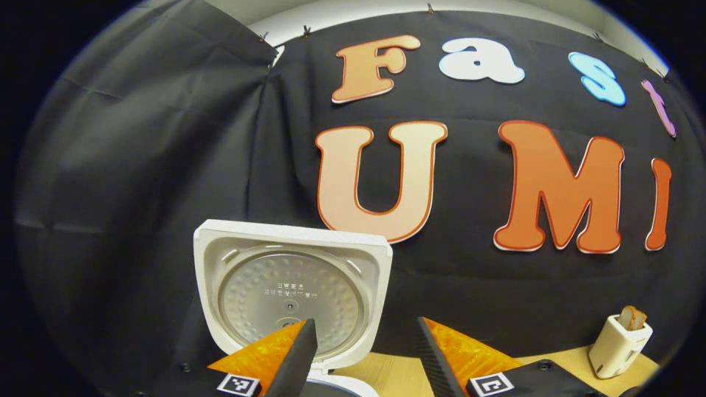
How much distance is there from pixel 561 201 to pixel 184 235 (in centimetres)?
93.5

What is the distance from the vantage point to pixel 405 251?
1.685 feet

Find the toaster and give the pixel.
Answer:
(618, 347)

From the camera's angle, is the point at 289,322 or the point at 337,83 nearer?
the point at 289,322

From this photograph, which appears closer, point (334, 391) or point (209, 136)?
point (334, 391)

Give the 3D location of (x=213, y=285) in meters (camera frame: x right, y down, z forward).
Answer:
(-0.182, 0.121, 0.247)

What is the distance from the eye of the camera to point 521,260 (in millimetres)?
395

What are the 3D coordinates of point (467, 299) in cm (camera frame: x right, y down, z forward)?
(26.4, 26.2, 45.0)

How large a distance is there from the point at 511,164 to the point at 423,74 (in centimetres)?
36.5

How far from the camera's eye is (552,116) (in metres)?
0.377

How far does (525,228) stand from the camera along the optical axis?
391mm

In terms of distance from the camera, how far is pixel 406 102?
0.557m

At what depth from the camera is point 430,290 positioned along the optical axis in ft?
1.599

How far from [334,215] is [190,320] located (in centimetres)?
56.0

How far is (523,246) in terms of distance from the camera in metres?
0.391

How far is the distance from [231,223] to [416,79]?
59.9 centimetres

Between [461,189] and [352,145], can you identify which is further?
[352,145]

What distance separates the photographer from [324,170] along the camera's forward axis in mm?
636
